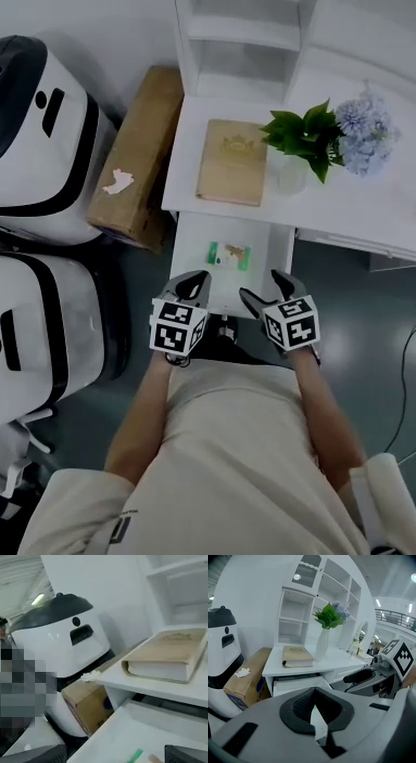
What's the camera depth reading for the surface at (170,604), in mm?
668 mm

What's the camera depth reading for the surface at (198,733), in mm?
265 mm

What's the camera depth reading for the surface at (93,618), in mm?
867 mm

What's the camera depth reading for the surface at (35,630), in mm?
671 mm

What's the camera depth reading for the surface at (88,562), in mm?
962 mm

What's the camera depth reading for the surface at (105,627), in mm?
1145 mm

